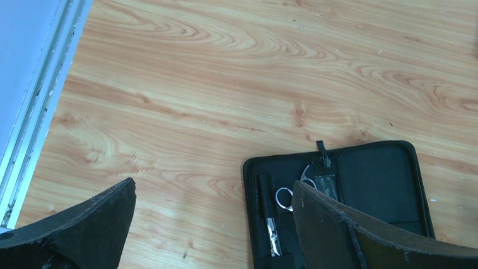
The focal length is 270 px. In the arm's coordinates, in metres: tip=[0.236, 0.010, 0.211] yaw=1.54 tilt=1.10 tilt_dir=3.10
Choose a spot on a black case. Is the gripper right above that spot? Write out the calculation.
Black case: pixel (367, 175)
Spot straight below the gripper: (209, 200)
Error right in the image ≈ 0.197 m
Error up in the image ≈ 0.033 m
Image right, in the arm's axes = (cos(yaw), sin(yaw)) = (cos(1.54), sin(1.54)) = (0.031, 1.000)
Image up, in the arm's axes = (-sin(yaw), cos(yaw)) = (-1.000, 0.031)
Move = error right × image right + error up × image up = 0.197 × (0.031, 1.000) + 0.033 × (-1.000, 0.031) = (-0.027, 0.198) m
New position = tip + move = (0.236, 0.010) + (-0.027, 0.198) = (0.209, 0.208) m
Distance to move = √((-0.027)² + 0.198²) = 0.200 m
Lined up (within 0.02 m)? 0.200 ≥ 0.02, so no
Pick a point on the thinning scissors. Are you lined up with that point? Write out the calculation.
Thinning scissors: pixel (272, 233)
Spot straight below the gripper: (209, 200)
Error right in the image ≈ 0.078 m
Error up in the image ≈ -0.039 m
Image right, in the arm's axes = (cos(yaw), sin(yaw)) = (cos(1.54), sin(1.54)) = (0.031, 1.000)
Image up, in the arm's axes = (-sin(yaw), cos(yaw)) = (-1.000, 0.031)
Move = error right × image right + error up × image up = 0.078 × (0.031, 1.000) + (-0.039) × (-1.000, 0.031) = (0.041, 0.077) m
New position = tip + move = (0.236, 0.010) + (0.041, 0.077) = (0.277, 0.087) m
Distance to move = √(0.041² + 0.077²) = 0.087 m
Lined up (within 0.02 m)? 0.087 ≥ 0.02, so no
